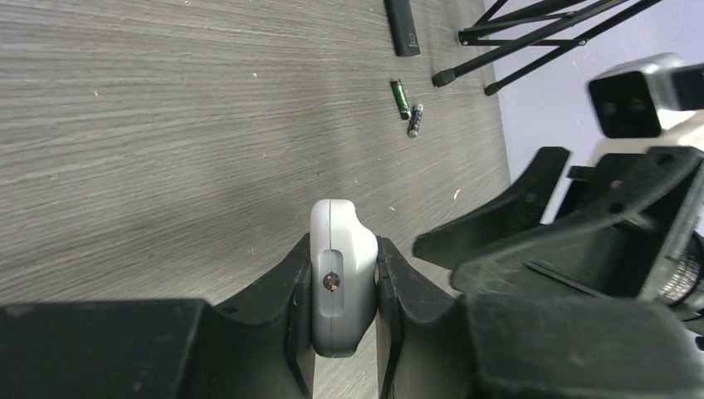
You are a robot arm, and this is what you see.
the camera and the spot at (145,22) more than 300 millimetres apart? no
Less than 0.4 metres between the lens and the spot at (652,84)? yes
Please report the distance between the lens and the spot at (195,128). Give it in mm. 201 millimetres
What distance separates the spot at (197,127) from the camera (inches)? 7.9 inches
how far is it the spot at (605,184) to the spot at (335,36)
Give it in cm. 23.1 centimetres
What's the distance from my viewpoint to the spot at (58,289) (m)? 0.148 metres
